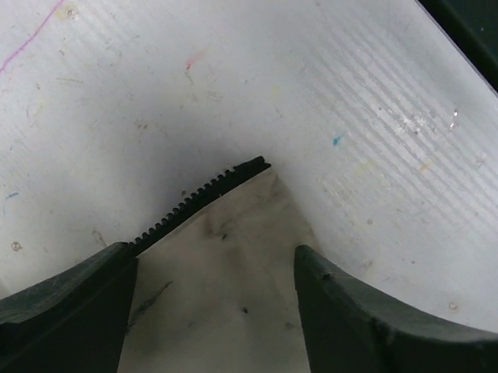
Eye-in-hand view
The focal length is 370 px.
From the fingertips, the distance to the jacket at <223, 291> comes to 20 mm.
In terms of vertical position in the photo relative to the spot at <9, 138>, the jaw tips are further down.
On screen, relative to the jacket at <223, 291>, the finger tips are higher.
